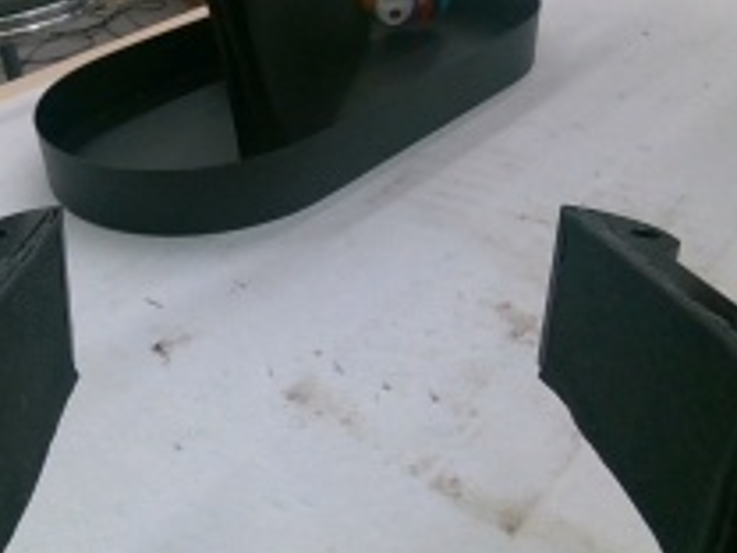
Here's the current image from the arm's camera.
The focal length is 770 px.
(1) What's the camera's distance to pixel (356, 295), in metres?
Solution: around 0.270 m
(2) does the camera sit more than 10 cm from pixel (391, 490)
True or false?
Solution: true
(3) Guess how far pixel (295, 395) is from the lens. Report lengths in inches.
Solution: around 9.1 in
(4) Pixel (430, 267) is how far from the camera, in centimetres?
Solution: around 28.4 cm
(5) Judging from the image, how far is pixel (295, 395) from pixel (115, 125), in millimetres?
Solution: around 219 mm
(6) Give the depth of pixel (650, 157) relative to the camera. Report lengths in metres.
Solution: around 0.346 m
